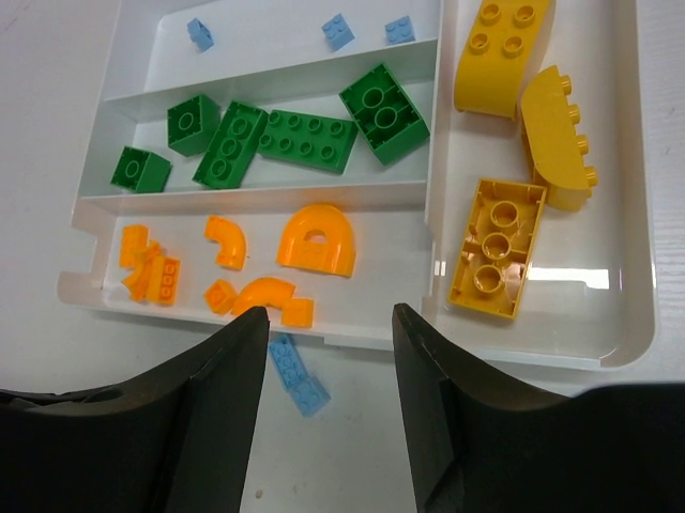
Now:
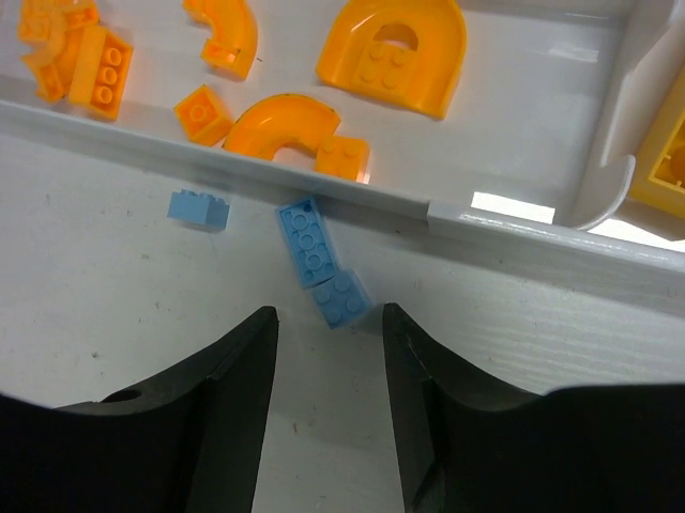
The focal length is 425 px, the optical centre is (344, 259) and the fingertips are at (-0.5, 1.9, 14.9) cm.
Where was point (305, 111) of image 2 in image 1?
[274, 285]
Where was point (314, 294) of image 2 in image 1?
[292, 396]
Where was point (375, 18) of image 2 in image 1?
[303, 227]
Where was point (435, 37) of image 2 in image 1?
[334, 234]
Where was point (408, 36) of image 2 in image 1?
[322, 234]
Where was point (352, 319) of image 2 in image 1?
[317, 408]
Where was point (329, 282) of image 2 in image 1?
[302, 387]
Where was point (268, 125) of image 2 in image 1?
[254, 297]
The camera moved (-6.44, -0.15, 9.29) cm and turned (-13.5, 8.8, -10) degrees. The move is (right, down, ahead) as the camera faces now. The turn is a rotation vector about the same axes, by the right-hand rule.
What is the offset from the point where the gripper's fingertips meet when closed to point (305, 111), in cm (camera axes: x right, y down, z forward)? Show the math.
Same point in image 1: (274, 285)
Lens distortion: small
With the camera's turn undone = (274, 285) rotated by (13.5, -8.8, 10) degrees = (208, 164)
Shift in x = 208 - 305 = -97 px
Pixels from centre = 208 - 344 = -136 px
Depth = (focal length * move right - pixels from centre * move ahead) / shift = (425 * (-6.44) - (-136) * 9.29) / (-97) = (-2737 - (-1263.44)) / (-97) = -1473.56 / (-97) = 15.2 cm
Right of the camera = (x - centre x) * depth / focal length = (305 - 344) * 15.2 / 425 = -1.4 cm
Down from the camera = (y - centre y) * depth / focal length = (111 - 259) * 15.2 / 425 = -5.3 cm
From the fingertips = (right, down, depth) - fingertips = (-1.4, -5.3, 15.2) - (-0.5, 1.9, 14.9) = (-0.9, -7.2, 0.3) cm
Is that point where the fingertips would close? no
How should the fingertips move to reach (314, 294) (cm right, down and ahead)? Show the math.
Same point in image 1: (292, 396)
Lens distortion: small
With the camera's turn undone = (292, 396) rotated by (13.5, -8.8, 10) degrees = (213, 278)
Shift in x = 213 - 314 = -101 px
Pixels from centre = 213 - 344 = -131 px
Depth = (focal length * move right - pixels from centre * move ahead) / shift = (425 * (-6.44) - (-131) * 9.29) / (-101) = (-2737 - (-1216.99)) / (-101) = -1520.01 / (-101) = 15.0 cm
Right of the camera = (x - centre x) * depth / focal length = (314 - 344) * 15.0 / 425 = -1.1 cm
Down from the camera = (y - centre y) * depth / focal length = (294 - 259) * 15.0 / 425 = 1.2 cm
From the fingertips = (right, down, depth) - fingertips = (-1.1, 1.2, 15.0) - (-0.5, 1.9, 14.9) = (-0.6, -0.7, 0.1) cm
Is that point where the fingertips would close? maybe
